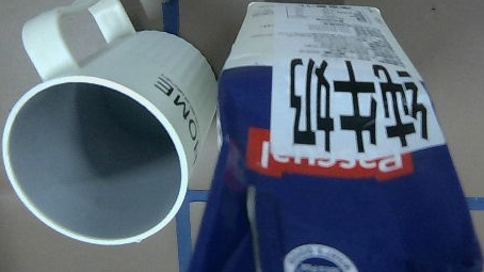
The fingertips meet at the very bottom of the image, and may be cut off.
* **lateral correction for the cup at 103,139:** Left.
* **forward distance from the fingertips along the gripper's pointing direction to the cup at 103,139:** 13 cm.
